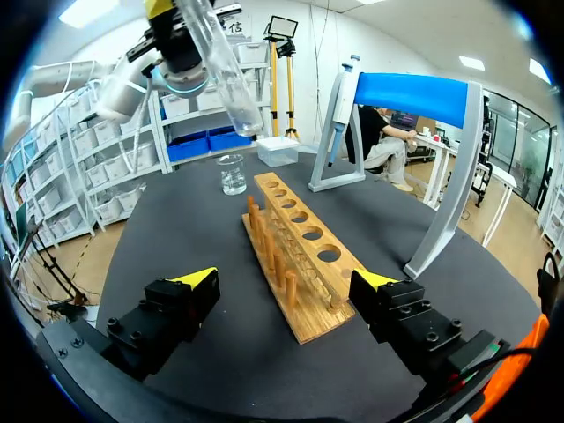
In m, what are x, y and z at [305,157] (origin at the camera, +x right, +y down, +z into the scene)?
(0.070, -0.169, 0.637)

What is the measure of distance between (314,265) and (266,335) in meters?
0.102

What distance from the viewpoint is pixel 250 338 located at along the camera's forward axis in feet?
0.529

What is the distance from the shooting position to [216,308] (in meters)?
0.192

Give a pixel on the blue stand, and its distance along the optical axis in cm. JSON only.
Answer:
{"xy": [414, 88], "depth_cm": 17.7}

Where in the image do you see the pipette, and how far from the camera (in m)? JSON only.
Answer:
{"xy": [339, 106], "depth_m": 0.288}

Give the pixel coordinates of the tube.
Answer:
(225, 71)

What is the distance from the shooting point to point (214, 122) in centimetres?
201.9

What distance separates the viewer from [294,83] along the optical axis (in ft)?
6.891

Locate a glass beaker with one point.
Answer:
(231, 173)

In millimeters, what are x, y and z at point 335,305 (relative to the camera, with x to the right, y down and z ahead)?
(50, 100, 162)

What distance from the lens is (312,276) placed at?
0.218 meters

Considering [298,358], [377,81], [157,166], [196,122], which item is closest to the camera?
[298,358]

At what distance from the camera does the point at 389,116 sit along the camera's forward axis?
185.8 centimetres

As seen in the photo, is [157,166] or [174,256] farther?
[157,166]

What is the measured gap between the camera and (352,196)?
40.0cm

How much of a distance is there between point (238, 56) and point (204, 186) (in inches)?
64.52

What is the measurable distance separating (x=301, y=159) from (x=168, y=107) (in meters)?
1.535

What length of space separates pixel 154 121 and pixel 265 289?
1.840 m

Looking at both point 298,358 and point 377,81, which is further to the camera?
point 377,81

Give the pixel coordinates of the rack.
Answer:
[300,251]

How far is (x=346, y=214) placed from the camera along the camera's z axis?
0.346 metres
